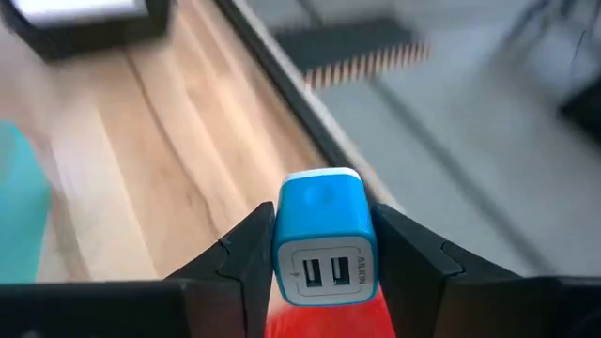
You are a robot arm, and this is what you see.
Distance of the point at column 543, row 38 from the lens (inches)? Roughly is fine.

93 inches

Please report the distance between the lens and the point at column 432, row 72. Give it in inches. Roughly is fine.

72 inches

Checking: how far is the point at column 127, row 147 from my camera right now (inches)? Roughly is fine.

11 inches

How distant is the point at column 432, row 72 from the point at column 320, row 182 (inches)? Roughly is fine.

78 inches

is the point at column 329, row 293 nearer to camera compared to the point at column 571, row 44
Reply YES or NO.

YES

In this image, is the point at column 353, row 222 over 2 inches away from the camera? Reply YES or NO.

YES

